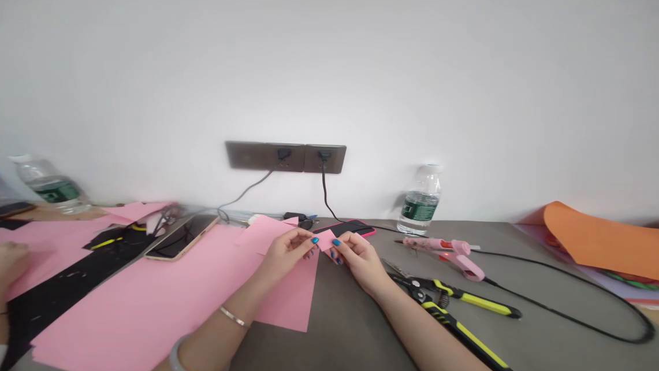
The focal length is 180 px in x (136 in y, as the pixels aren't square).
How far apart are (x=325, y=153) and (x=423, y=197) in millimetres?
253

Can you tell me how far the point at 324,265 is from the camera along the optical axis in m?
0.349

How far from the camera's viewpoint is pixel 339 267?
348 mm

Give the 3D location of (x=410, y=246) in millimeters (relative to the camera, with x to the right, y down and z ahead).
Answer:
(158, 165, 398)

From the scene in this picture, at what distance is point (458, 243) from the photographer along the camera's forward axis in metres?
0.343

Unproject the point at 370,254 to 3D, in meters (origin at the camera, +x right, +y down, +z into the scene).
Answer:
(0.065, 0.151, 0.312)

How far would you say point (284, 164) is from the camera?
389mm

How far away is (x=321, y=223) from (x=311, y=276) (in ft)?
0.566

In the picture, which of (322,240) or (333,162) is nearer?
(322,240)

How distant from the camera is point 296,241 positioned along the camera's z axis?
0.330 metres

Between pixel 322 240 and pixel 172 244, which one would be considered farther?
pixel 172 244

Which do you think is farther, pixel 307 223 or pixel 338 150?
pixel 307 223

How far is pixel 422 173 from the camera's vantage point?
0.428 metres

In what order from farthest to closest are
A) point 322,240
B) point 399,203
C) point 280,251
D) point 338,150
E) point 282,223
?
point 399,203 → point 282,223 → point 338,150 → point 322,240 → point 280,251

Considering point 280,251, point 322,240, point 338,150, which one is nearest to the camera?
point 280,251

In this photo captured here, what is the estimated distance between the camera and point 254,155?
1.198 ft

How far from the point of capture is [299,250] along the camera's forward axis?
0.289 metres

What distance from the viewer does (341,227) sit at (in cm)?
45.8

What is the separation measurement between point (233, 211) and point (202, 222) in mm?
126

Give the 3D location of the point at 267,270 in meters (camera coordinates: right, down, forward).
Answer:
(-0.093, 0.167, 0.255)

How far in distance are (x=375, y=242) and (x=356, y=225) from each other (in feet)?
0.208

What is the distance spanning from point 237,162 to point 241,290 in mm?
305

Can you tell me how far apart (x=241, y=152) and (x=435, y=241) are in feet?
1.440
